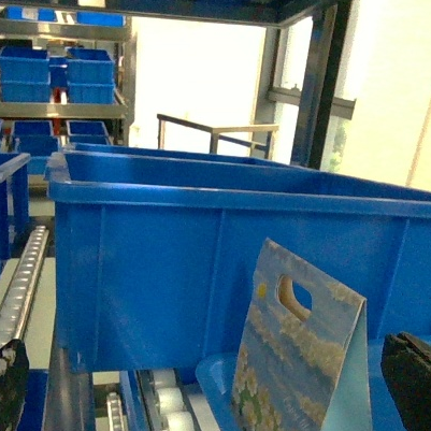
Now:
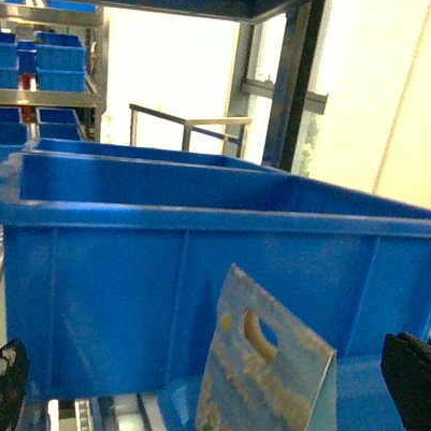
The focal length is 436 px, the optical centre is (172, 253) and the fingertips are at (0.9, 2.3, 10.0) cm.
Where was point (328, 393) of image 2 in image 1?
[360, 336]
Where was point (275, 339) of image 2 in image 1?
[309, 300]
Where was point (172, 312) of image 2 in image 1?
[209, 289]
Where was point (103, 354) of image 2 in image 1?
[145, 328]
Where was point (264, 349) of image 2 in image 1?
[298, 312]
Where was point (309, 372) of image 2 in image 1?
[341, 320]
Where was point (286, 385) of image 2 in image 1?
[320, 336]
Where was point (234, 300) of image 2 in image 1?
[269, 269]
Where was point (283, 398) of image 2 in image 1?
[317, 349]
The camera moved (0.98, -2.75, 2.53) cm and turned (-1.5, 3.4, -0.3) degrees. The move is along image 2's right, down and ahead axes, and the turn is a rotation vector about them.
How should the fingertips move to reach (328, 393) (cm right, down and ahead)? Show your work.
In image 1: (360, 336)
Lens distortion: small
With the camera's turn undone = (360, 336) rotated by (1.5, -3.4, 0.3) degrees = (329, 323)
Parallax in y = 323 - 393 = -70 px
Pixels from centre = 323 - 253 = 70 px
Depth = (focal length * move down - pixels from centre * move ahead) / parallax = (436 * (-2.75) - 70 * 2.53) / (-70) = (-1199 - 177.1) / (-70) = -1376.1 / (-70) = 19.7 cm
Right of the camera = (x - centre x) * depth / focal length = (328 - 172) * 19.7 / 436 = 7.0 cm
Down from the camera = (y - centre y) * depth / focal length = (393 - 253) * 19.7 / 436 = 6.3 cm
Offset = (right, down, depth) - fingertips = (7.0, 6.3, 19.7) - (0.9, 2.3, 10.0) = (6.1, 4.0, 9.7) cm
Would closing now pinch that exact spot? no
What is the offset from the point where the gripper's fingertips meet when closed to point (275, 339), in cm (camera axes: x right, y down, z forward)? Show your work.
In image 1: (309, 300)
Lens distortion: small
With the camera's turn undone = (309, 300) rotated by (1.5, -3.4, 0.3) degrees = (281, 288)
Parallax in y = 288 - 339 = -51 px
Pixels from centre = 288 - 253 = 35 px
Depth = (focal length * move down - pixels from centre * move ahead) / parallax = (436 * (-2.75) - 35 * 2.53) / (-51) = (-1199 - 88.55) / (-51) = -1287.55 / (-51) = 25.2 cm
Right of the camera = (x - centre x) * depth / focal length = (275 - 172) * 25.2 / 436 = 6.0 cm
Down from the camera = (y - centre y) * depth / focal length = (339 - 253) * 25.2 / 436 = 5.0 cm
Offset = (right, down, depth) - fingertips = (6.0, 5.0, 25.2) - (0.9, 2.3, 10.0) = (5.1, 2.7, 15.2) cm
Would closing now pinch that exact spot? no
